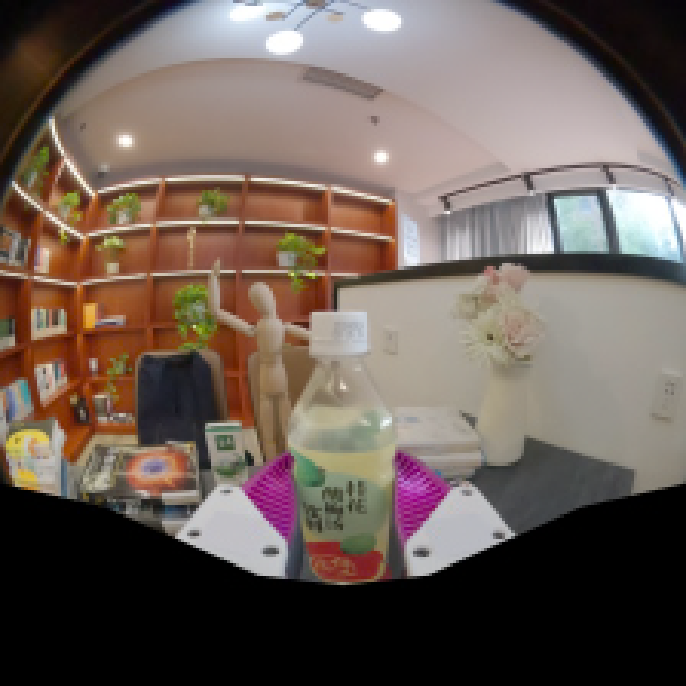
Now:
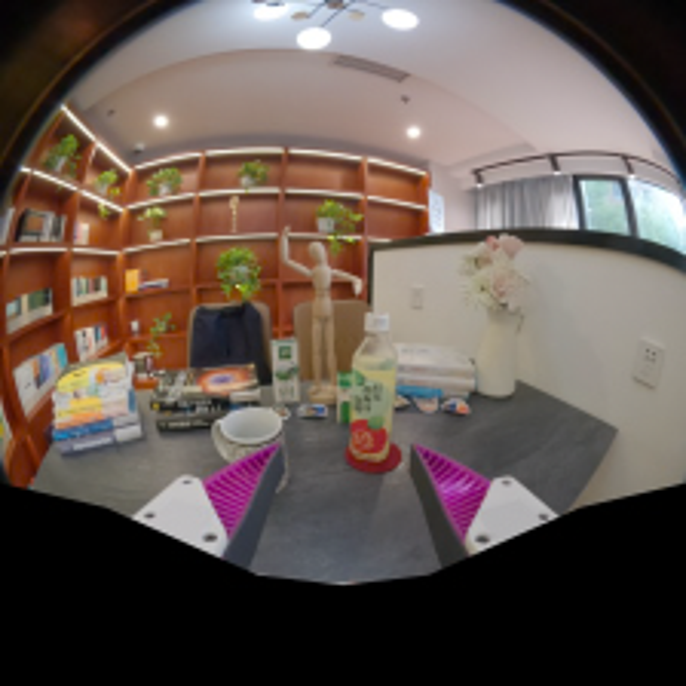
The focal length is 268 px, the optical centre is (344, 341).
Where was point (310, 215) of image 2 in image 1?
[270, 249]
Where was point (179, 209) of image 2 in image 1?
[136, 240]
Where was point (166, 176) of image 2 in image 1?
[126, 202]
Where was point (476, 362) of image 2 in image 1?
[477, 425]
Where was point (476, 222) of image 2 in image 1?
[443, 251]
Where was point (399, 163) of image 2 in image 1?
[364, 192]
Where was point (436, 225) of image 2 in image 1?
[410, 255]
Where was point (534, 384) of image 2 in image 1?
[542, 438]
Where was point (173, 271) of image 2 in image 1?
[129, 307]
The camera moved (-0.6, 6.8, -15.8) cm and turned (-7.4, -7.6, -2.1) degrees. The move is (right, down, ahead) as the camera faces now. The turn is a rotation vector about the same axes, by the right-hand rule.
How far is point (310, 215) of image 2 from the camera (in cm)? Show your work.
Match in image 1: (270, 249)
Lens distortion: too large to triangulate
Estimated depth ≈ 238.2 cm
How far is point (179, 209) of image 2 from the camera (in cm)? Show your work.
Match in image 1: (136, 240)
Lens distortion: too large to triangulate
Estimated depth ≈ 194.2 cm
